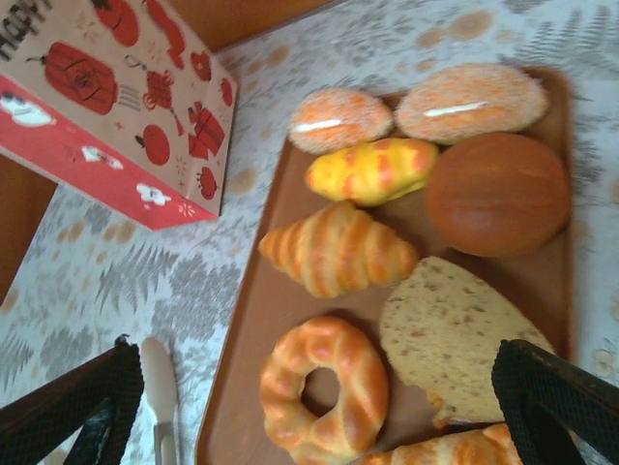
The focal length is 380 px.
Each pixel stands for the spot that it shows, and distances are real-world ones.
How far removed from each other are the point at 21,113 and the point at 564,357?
1.351 feet

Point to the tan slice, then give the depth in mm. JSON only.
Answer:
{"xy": [455, 329], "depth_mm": 242}

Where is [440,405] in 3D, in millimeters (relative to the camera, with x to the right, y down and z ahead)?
(81, 106, 234)

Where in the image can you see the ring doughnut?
[324, 387]

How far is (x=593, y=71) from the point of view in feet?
0.958

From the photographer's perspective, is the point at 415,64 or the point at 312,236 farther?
the point at 415,64

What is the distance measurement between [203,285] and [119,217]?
0.243 metres

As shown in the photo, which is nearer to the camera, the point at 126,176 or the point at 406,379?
the point at 406,379

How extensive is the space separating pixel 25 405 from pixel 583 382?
0.334ft

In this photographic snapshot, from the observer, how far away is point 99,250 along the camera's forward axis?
0.560m

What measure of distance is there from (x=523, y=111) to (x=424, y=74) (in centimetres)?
13.4

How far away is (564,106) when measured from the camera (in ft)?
0.940

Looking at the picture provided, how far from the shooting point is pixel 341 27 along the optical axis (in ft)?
1.574

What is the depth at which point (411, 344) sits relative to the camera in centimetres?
25.3

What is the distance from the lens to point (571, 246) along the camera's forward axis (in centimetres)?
24.8

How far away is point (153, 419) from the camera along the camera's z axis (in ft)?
1.137

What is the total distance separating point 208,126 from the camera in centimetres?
45.2

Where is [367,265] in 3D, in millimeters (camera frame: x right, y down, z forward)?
(42, 22, 285)

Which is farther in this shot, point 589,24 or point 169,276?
point 169,276
